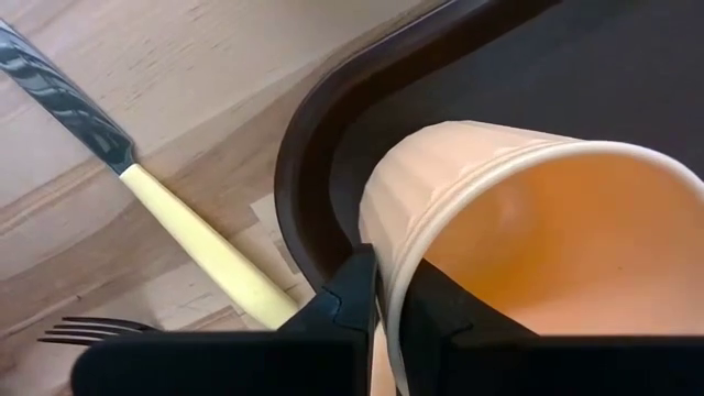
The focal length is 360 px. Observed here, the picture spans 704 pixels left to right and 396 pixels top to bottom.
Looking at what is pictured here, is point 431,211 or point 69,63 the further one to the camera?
point 69,63

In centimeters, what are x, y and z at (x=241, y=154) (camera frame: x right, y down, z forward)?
(-5.4, -2.3, 17.1)

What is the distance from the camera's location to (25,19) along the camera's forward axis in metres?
0.151

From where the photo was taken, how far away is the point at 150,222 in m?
0.180

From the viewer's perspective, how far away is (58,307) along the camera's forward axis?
0.637 feet

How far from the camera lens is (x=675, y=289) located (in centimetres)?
10.3

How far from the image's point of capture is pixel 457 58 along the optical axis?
0.513 ft

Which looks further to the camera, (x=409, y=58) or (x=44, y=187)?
(x=44, y=187)

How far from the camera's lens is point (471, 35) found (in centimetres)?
15.0

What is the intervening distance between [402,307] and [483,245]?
94 mm

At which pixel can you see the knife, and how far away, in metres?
[198, 248], 0.174 metres

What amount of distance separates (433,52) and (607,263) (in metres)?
0.103

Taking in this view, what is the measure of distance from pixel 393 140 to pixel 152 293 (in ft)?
0.500

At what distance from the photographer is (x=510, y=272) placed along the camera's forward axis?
0.502 ft

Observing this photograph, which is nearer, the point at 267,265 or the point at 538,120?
the point at 538,120

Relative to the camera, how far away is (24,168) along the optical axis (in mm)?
171

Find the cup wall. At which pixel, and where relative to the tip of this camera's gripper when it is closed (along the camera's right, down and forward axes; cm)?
[440,188], offset (1.2, -2.2, -1.9)

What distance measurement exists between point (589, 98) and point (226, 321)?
0.714 feet

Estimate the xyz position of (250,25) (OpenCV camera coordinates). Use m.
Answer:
(-0.045, -0.076, 0.154)
